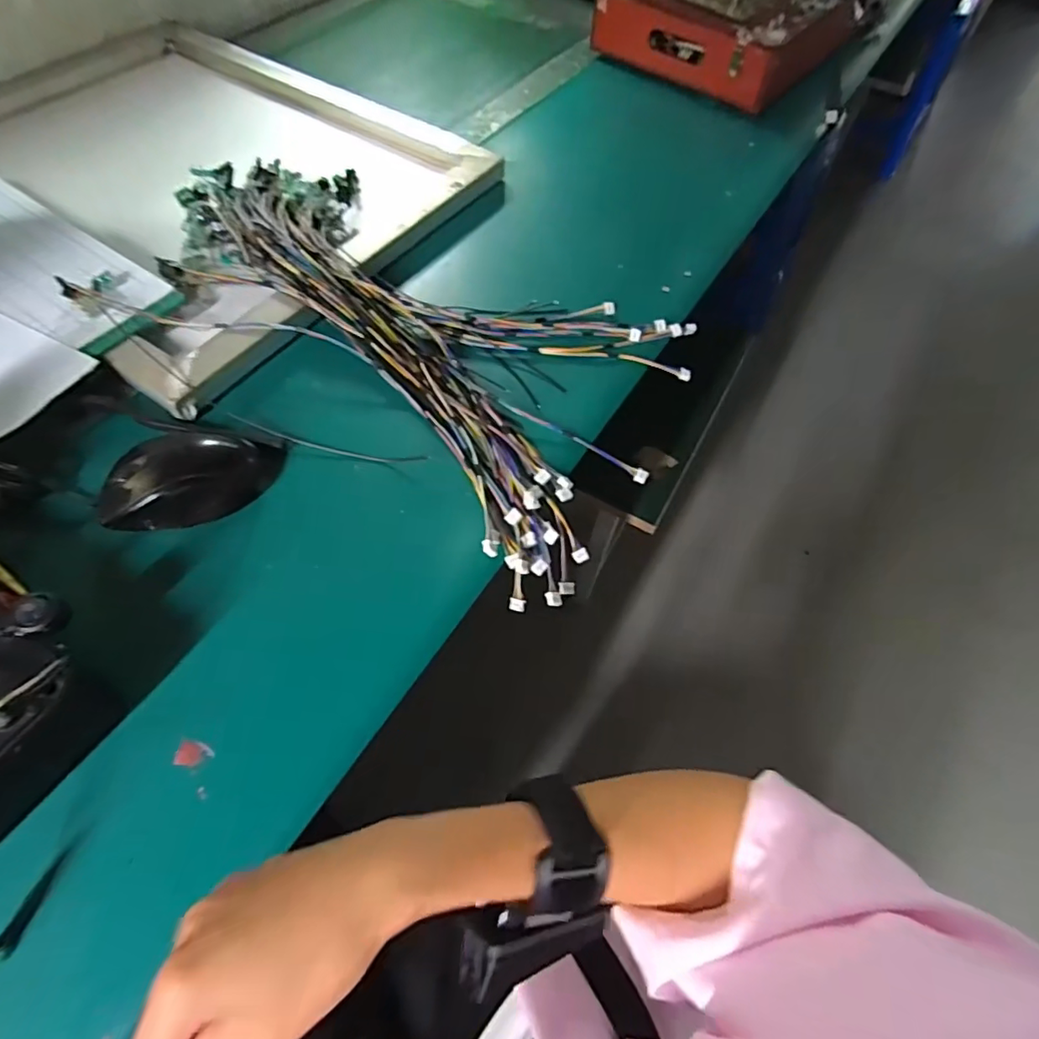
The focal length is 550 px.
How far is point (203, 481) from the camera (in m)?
0.352
